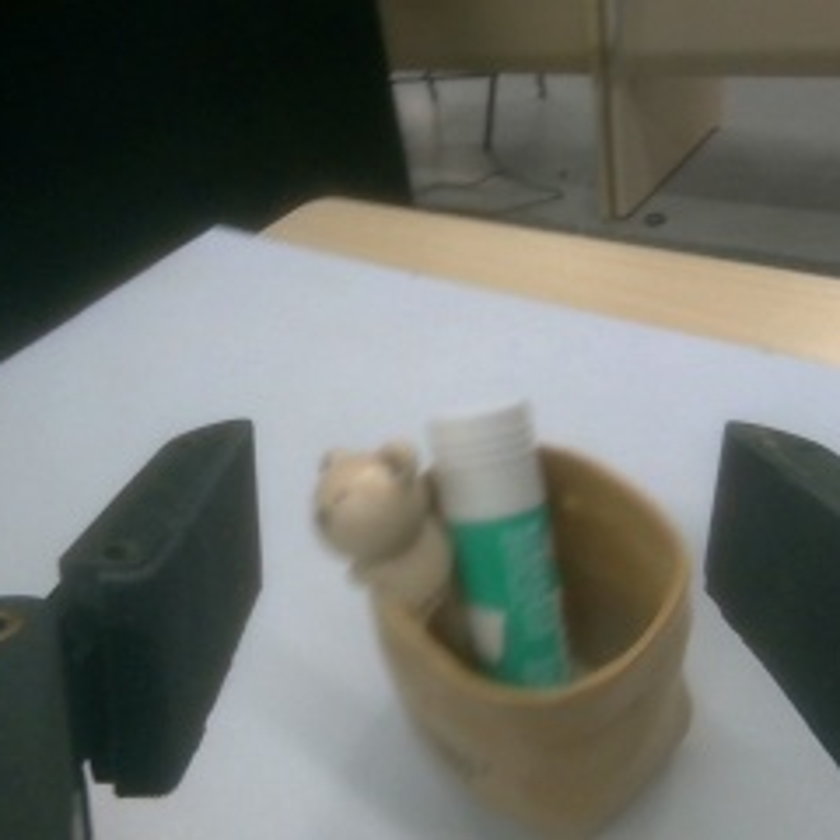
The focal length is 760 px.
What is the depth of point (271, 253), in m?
0.50
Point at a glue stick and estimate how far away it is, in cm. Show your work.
Location: (484, 460)
Opposite edges: (455, 559), (551, 540)
Apparent size = √((551 − 455)² + (559 − 540)²) = 98 px
Actual size ≈ 2.4 cm
Depth = focal length × actual size / apparent size = 760 × 2.4 / 98 = 18.6 cm
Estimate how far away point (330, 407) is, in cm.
36.1
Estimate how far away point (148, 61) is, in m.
0.94
